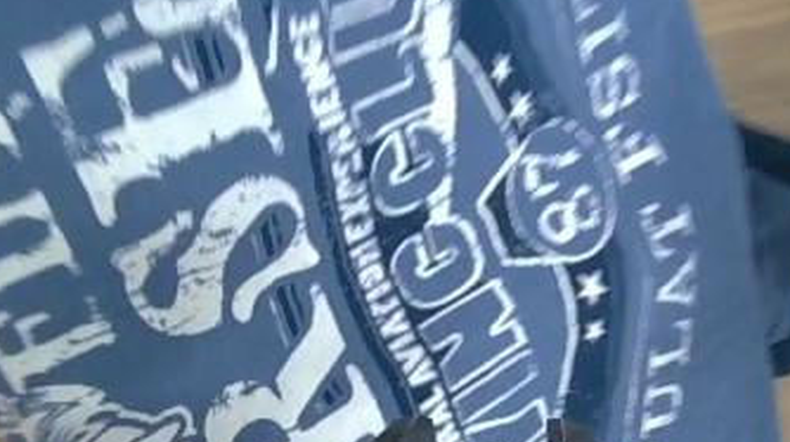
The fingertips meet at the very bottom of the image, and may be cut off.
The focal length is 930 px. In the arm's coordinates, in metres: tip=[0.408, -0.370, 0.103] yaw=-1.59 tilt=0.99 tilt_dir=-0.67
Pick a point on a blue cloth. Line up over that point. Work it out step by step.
Blue cloth: pixel (258, 105)
Going straight down, the gripper lands at: (300, 381)
Error right in the image ≈ -0.007 m
Error up in the image ≈ 0.056 m
Image right, in the arm's axes = (cos(yaw), sin(yaw)) = (cos(-1.59), sin(-1.59)) = (-0.019, -1.000)
Image up, in the arm's axes = (-sin(yaw), cos(yaw)) = (1.000, -0.019)
Move = error right × image right + error up × image up = -0.007 × (-0.019, -1.000) + 0.056 × (1.000, -0.019) = (0.056, 0.006) m
New position = tip + move = (0.408, -0.370) + (0.056, 0.006) = (0.464, -0.364) m
Distance to move = √(0.056² + 0.006²) = 0.056 m
Lined up before moving (within 0.02 m)? 0.056 ≥ 0.02, so no
